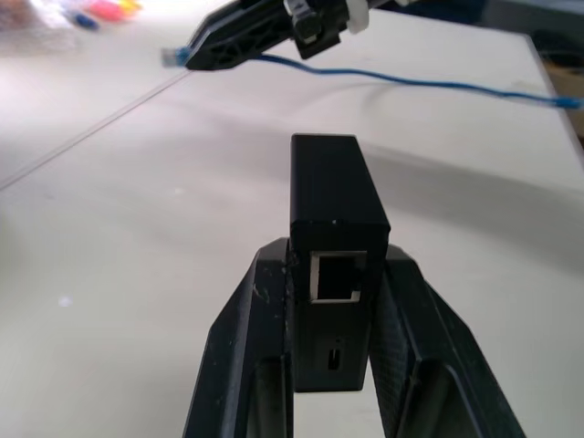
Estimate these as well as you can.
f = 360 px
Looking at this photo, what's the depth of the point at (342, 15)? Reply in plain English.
The camera is 7.5 inches from the point at (342, 15).
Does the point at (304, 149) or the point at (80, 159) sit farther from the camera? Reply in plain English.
My answer is the point at (80, 159).
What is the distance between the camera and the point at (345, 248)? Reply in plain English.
Around 2.9 inches.
